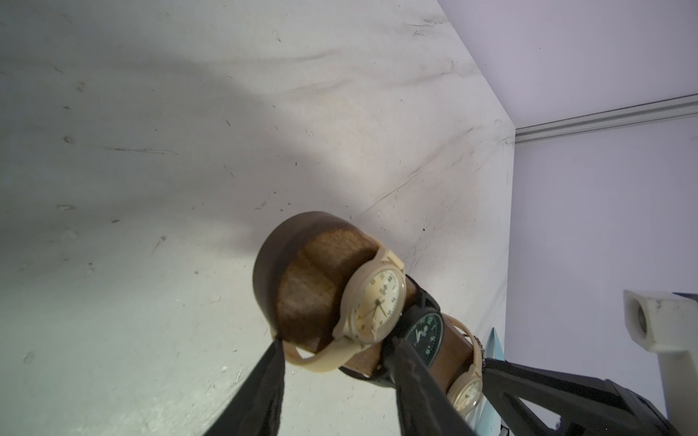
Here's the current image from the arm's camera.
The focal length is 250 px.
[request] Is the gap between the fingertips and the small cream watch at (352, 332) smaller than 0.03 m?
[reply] yes
